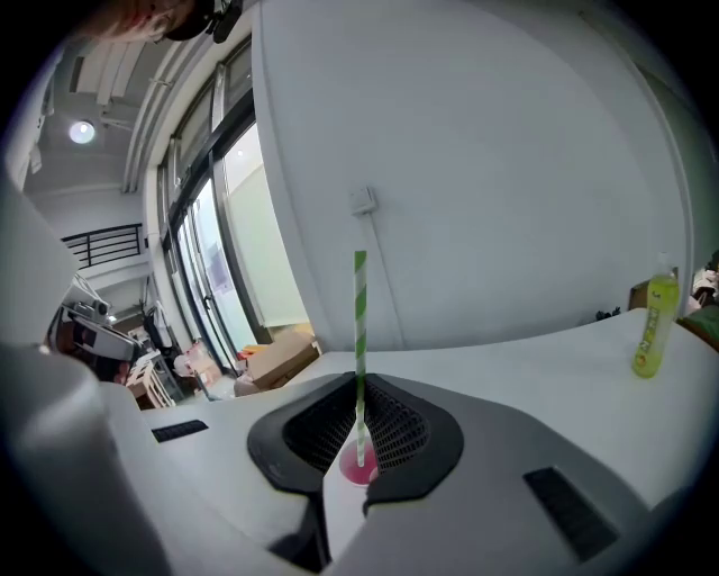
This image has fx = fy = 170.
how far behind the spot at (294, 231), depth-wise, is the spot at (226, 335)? 1017 millimeters
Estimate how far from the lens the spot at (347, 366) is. 504 millimeters
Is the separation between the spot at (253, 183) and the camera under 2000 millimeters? Yes
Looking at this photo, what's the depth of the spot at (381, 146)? 448 millimeters
